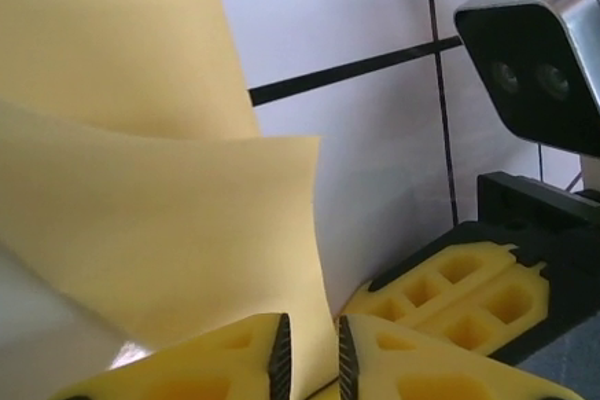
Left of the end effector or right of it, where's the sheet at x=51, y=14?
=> left
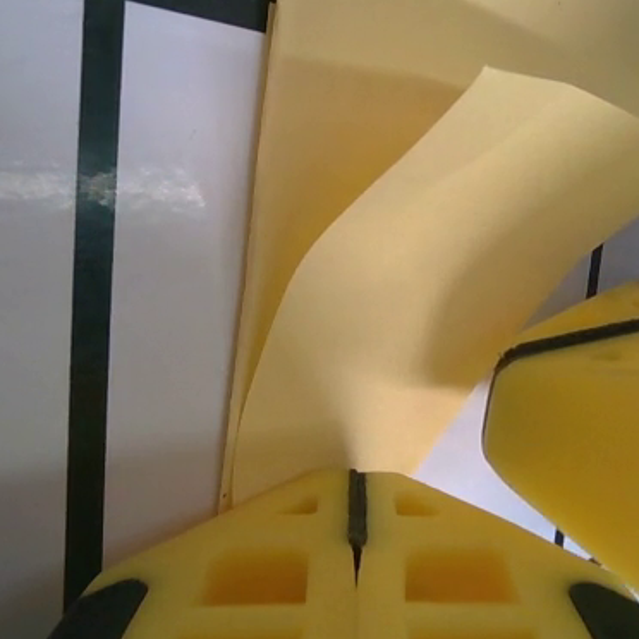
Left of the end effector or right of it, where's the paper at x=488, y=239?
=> right
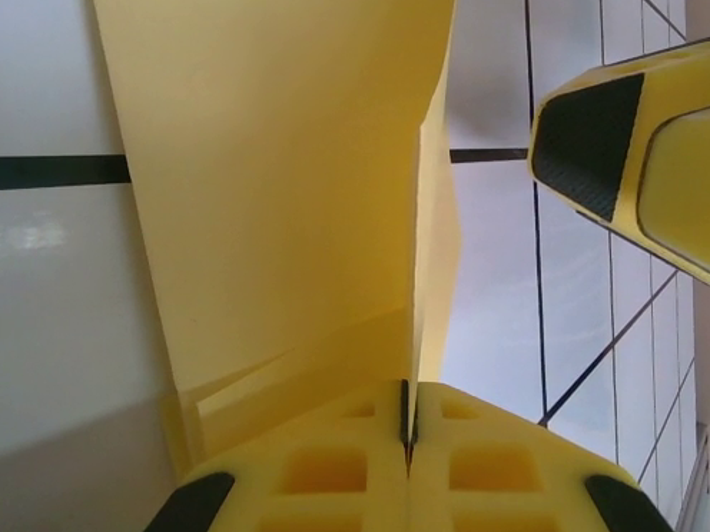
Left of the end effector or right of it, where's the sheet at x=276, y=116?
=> left
